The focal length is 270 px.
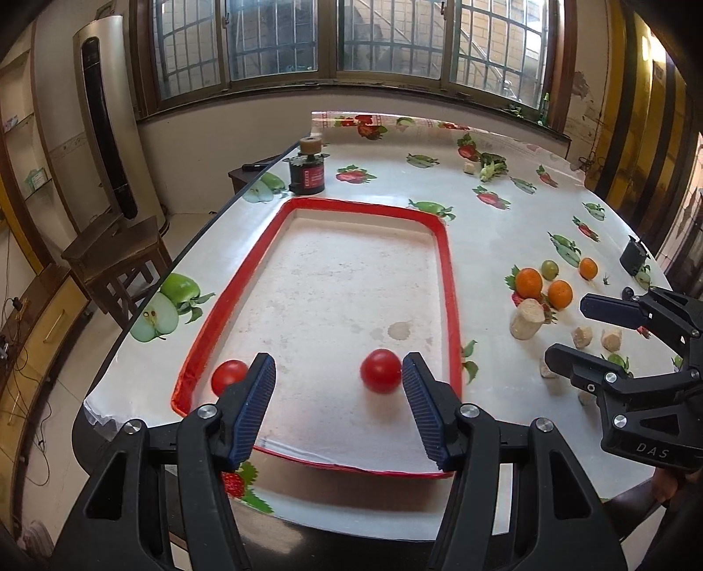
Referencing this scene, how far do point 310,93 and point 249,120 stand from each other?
1.305ft

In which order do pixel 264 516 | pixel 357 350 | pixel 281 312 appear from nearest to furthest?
1. pixel 264 516
2. pixel 357 350
3. pixel 281 312

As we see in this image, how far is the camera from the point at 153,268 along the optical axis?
1358mm

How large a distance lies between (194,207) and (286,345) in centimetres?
198.9

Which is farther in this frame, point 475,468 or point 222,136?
point 222,136

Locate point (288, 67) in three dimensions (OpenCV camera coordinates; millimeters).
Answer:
(-289, -1302, 1188)

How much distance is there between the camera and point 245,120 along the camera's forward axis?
128.2 cm

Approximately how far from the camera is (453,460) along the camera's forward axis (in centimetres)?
6.1

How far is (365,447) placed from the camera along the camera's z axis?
6.60 inches

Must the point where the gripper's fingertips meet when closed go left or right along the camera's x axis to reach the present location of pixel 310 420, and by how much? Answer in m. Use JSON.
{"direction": "left", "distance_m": 0.020}

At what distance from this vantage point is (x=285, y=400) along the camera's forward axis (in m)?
0.192

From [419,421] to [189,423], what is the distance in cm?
8.0

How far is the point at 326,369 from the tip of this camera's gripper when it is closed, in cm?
8.7

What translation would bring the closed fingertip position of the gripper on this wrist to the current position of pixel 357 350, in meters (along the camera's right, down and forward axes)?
(0.017, 0.018, 0.093)

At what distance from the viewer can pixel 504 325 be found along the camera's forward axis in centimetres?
24.0

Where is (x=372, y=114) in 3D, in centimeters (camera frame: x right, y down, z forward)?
(8.0, -39.8, 52.7)

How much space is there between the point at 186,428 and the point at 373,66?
1.678 m

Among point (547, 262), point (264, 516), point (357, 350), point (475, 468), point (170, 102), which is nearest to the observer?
point (475, 468)

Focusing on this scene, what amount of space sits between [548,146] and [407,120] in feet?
3.886

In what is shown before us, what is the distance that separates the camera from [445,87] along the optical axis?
3.410 feet

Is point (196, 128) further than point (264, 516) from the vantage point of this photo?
Yes

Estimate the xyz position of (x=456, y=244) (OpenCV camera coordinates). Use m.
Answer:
(0.157, -0.058, 0.331)

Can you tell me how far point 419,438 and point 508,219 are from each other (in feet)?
1.275

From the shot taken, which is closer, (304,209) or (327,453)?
(327,453)

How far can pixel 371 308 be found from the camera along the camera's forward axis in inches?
10.05

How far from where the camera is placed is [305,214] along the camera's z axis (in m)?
0.360

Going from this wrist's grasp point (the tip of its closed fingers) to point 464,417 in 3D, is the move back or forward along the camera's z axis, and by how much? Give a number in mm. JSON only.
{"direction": "back", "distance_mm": 59}
